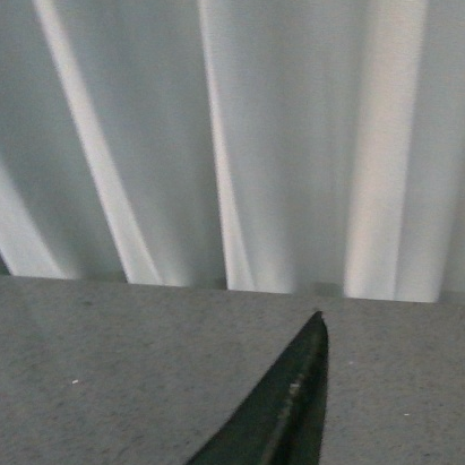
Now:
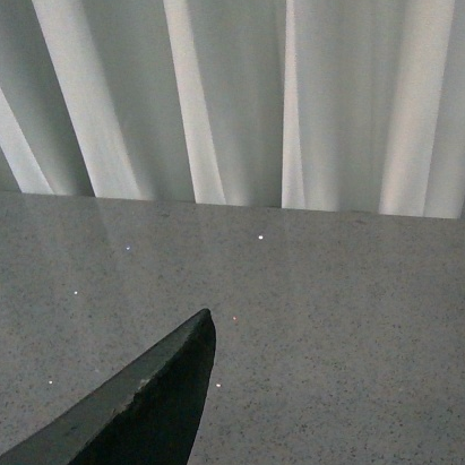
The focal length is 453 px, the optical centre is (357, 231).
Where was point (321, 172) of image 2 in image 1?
[270, 252]
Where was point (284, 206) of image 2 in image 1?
[231, 288]
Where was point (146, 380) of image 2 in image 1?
on the gripper
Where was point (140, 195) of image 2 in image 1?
[62, 273]
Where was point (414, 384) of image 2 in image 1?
out of view
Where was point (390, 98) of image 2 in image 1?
[350, 168]
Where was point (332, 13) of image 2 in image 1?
[267, 74]
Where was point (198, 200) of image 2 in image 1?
[130, 280]
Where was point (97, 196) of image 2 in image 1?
[14, 274]
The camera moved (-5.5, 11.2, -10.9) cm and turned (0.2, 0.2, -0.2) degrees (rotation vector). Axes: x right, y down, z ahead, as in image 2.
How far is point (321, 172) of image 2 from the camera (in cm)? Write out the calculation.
Match in image 1: (270, 252)
Lens distortion: small
Without the rotation = (270, 252) rotated by (-0.2, -0.2, 0.2) degrees = (268, 253)
Disparity in y = 253 - 172 = 81 px
Pixels from centre = 253 - 231 = 22 px
Depth = (focal length * move down - pixels from centre * move ahead) / disparity = (453 * 11.2 - 22 * (-10.9)) / 81 = (5073.6 - (-239.8)) / 81 = 5313.4 / 81 = 65.6 cm
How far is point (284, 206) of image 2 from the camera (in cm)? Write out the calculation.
Match in image 1: (231, 288)
Lens distortion: small
Without the rotation = (231, 288) rotated by (-0.2, -0.2, 0.2) degrees = (229, 289)
Disparity in y = 289 - 206 = 83 px
Pixels from centre = 289 - 231 = 58 px
Depth = (focal length * move down - pixels from centre * move ahead) / disparity = (453 * 11.2 - 58 * (-10.9)) / 83 = (5073.6 - (-632.2)) / 83 = 5705.8 / 83 = 68.7 cm
